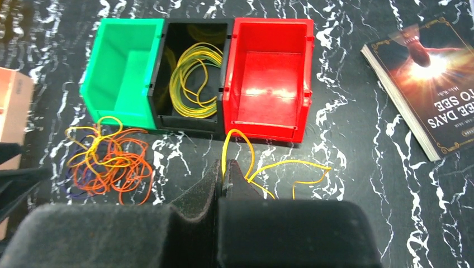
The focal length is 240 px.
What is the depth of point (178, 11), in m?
0.501
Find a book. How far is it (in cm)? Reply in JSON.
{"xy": [420, 60], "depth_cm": 38.4}
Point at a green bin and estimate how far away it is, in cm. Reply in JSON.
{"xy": [119, 72], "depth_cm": 46.5}
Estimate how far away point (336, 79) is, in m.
0.412
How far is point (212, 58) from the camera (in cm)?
44.2
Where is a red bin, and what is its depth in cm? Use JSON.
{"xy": [267, 85], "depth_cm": 42.5}
